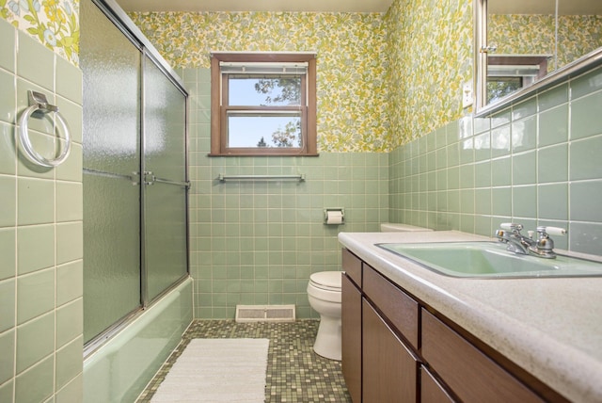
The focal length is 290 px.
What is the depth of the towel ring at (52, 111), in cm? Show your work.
Opposite edges: (43, 93), (43, 167)
True size ≈ 20.5 cm
Apparent size = 167 - 93 = 74 px
Depth = focal length × true size / apparent size = 290 × 20.5 / 74 = 80.3 cm
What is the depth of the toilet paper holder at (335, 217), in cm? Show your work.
Opposite edges: (324, 216), (344, 216)
True size ≈ 16.5 cm
Apparent size = 344 - 324 = 20 px
Depth = focal length × true size / apparent size = 290 × 16.5 / 20 = 239.2 cm
